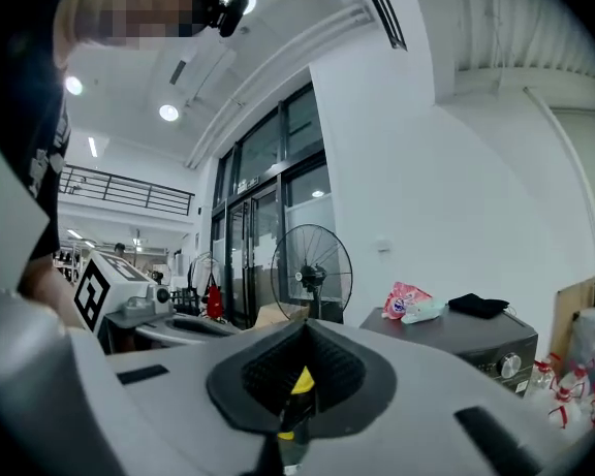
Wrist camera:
What's the camera depth reading for the spot at pixel x=248, y=306?
(A) 14.0 ft
(B) 2.9 ft
(C) 8.3 ft
(D) 4.9 ft
C
Looking at this photo, what's the depth of the spot at pixel x=193, y=278?
(A) 15.4 ft
(B) 5.4 ft
(C) 9.1 ft
(D) 3.2 ft
C
Where along the depth axis is the spot at pixel x=301, y=192, counting from the camera?
(A) 7.5 ft
(B) 5.2 ft
(C) 15.6 ft
(D) 10.8 ft
A
Work out whether the spot at pixel x=327, y=205 or the spot at pixel x=237, y=144 is the more distant one.
(A) the spot at pixel x=237, y=144
(B) the spot at pixel x=327, y=205
A
The spot at pixel x=258, y=127 vs the spot at pixel x=166, y=250: is the first one farther from the camera?
(A) Yes
(B) No
B
